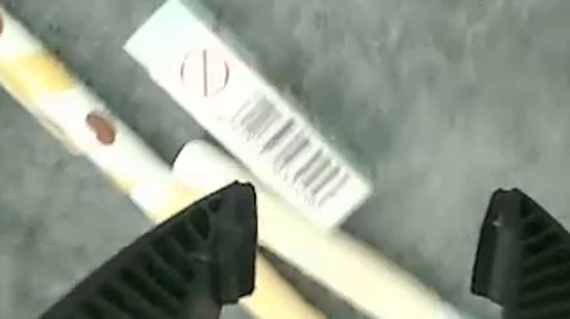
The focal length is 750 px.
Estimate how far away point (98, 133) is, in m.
0.168
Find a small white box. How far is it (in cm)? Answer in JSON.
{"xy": [250, 113], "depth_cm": 16.8}
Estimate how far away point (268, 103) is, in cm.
16.9
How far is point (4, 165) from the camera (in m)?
0.178
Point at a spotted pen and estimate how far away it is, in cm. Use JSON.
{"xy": [45, 72], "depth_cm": 16.5}
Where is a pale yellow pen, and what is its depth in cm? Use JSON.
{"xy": [329, 261], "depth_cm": 17.6}
